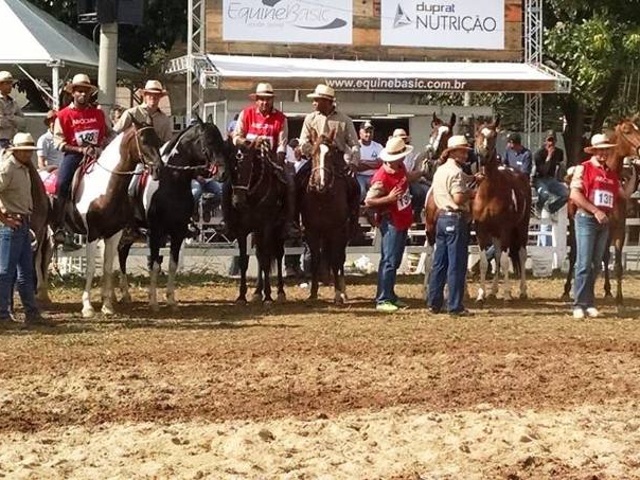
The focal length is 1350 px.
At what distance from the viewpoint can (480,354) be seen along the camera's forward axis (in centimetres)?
1263

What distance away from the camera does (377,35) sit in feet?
85.1

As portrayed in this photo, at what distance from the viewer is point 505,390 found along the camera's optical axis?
35.1 feet

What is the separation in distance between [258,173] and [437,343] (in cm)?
441

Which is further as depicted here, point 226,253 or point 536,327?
point 226,253

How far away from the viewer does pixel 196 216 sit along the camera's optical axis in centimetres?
1994

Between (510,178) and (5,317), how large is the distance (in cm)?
676

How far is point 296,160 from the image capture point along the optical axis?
19578 millimetres

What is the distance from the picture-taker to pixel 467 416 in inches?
376

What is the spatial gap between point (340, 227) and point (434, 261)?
171 cm

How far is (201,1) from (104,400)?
15279 mm

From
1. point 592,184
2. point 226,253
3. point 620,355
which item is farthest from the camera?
point 226,253

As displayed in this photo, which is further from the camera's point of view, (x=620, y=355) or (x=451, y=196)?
(x=451, y=196)

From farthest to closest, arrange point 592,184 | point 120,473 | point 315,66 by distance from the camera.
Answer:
point 315,66
point 592,184
point 120,473

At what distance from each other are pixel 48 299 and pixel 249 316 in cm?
303

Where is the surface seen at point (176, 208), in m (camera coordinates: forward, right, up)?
(16.30, -1.73, 0.38)

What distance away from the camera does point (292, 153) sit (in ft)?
65.6

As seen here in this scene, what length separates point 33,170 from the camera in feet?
48.3

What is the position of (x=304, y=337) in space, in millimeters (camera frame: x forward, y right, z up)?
(13719, -156, -992)

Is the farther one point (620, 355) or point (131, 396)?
point (620, 355)

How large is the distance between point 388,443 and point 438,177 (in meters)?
7.27

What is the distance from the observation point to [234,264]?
2142 cm

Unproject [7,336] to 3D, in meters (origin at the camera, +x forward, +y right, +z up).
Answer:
(13.74, -3.18, -0.98)
